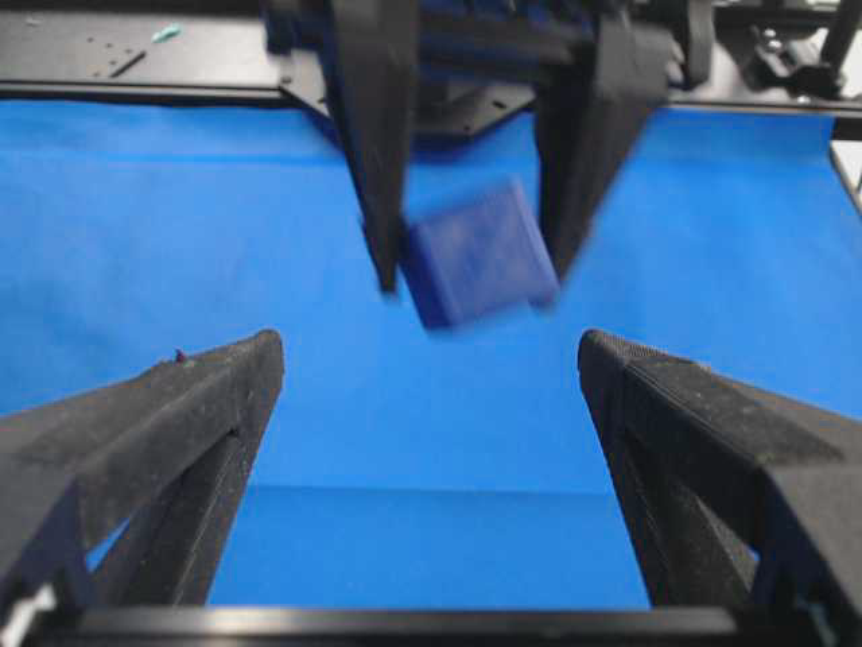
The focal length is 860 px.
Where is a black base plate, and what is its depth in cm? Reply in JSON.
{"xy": [134, 55], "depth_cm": 69.2}
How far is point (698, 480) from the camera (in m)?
0.109
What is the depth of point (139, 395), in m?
0.120
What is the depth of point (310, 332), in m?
0.502
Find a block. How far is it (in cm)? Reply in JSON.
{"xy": [480, 254], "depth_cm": 19.4}
